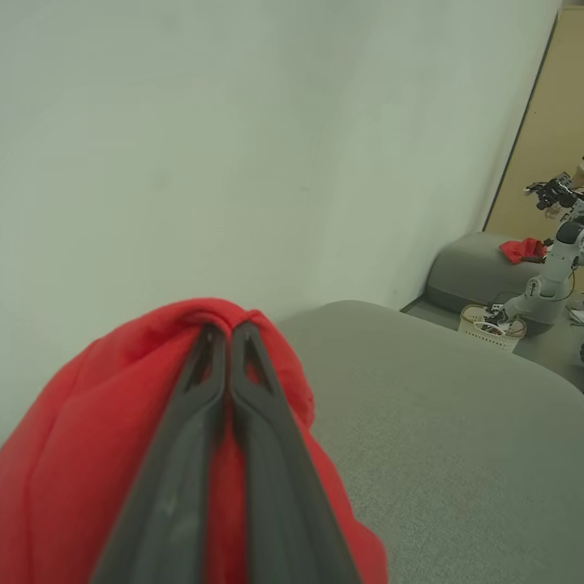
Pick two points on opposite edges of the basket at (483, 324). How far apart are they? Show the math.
Physical span ≈ 20.8 cm
Opposite edges: (461, 317), (521, 338)
Apparent span = √((521 - 461)² + (338 - 317)²) = 64 px
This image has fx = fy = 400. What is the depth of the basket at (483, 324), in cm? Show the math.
Distance = focal length · physical span / apparent span = 400 · 20.8 / 64 = 130.0 cm
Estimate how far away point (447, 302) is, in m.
1.626
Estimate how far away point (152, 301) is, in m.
0.447
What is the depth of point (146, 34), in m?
0.318
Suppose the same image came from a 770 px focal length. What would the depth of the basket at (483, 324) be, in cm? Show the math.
Distance = focal length · physical span / apparent span = 770 · 20.8 / 64 = 250.2 cm
